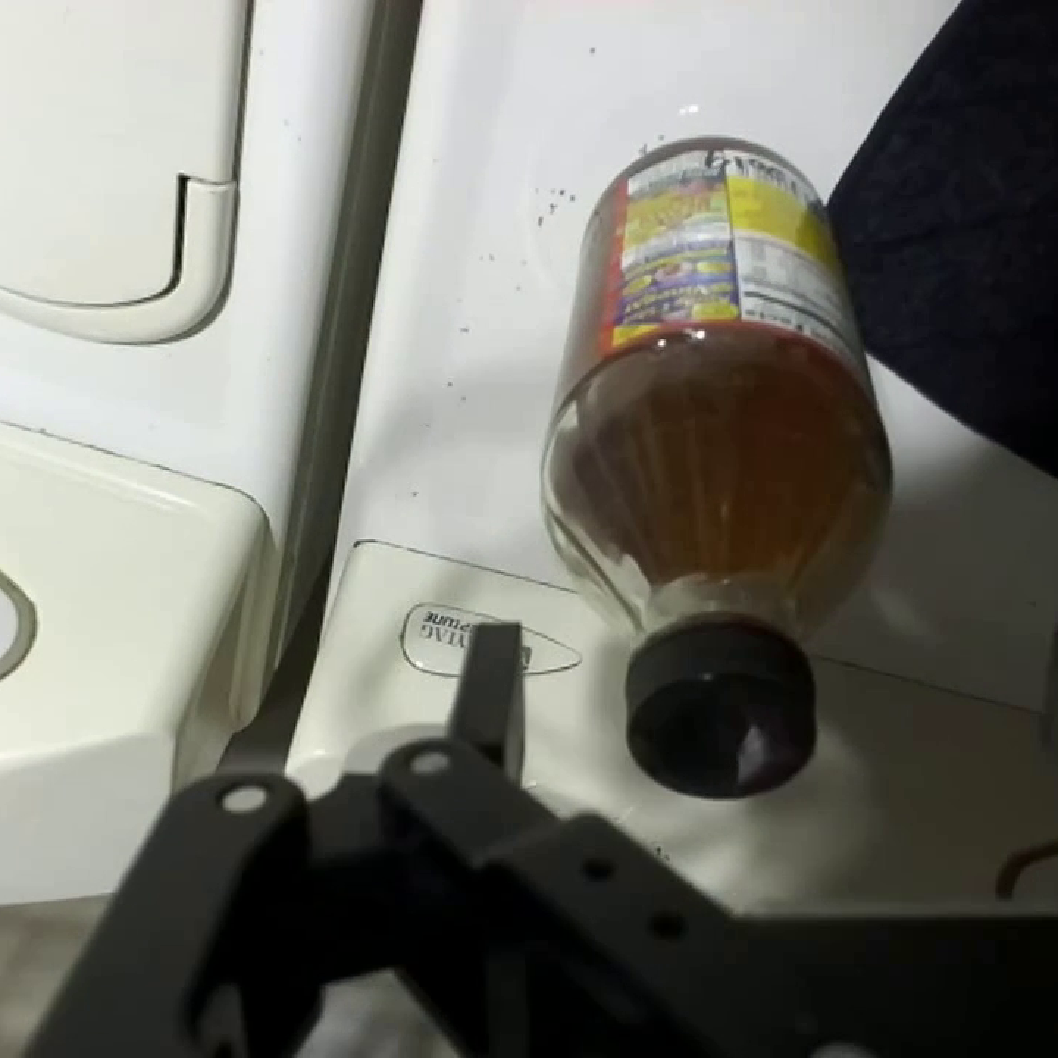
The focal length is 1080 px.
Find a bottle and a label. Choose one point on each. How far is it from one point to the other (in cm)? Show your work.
Bottle: at (717, 453), depth ~ 20.3 cm
Label: at (723, 252), depth ~ 23.6 cm
Gap in the image plane ~ 4.7 cm
Depth gap = 23.6 - 20.3 = 3.3 cm
Distance = sqrt(gap in the image plane**2 + depth gap**2) = sqrt(4.7**2 + 3.3**2) = 5.7 cm
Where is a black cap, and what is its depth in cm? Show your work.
Location: (723, 722)
Opposite edges: (628, 709), (814, 709)
Apparent size = 814 - 628 = 186 px
Real size ~ 3.0 cm
Depth = focal length * real size / apparent size = 1080 * 3.0 / 186 = 17.4 cm
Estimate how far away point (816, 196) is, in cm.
29.1
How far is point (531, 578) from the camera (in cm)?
40.6
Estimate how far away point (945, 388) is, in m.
0.33
